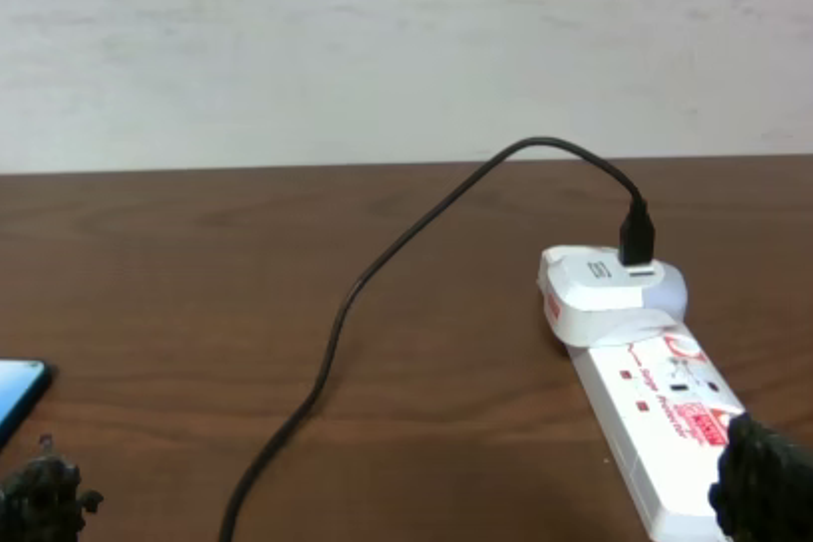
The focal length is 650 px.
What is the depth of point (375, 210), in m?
0.53
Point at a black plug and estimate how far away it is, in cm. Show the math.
Position in the image: (638, 226)
Opposite edges: (634, 266), (640, 199)
Span in pixels = √((640 - 634)² + (266 - 199)²) = 67 px
True span ≈ 3.5 cm
Distance from the camera = focal length · true span / span in pixels = 650 · 3.5 / 67 = 34.0 cm
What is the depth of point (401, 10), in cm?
54.1
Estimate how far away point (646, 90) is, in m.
0.57
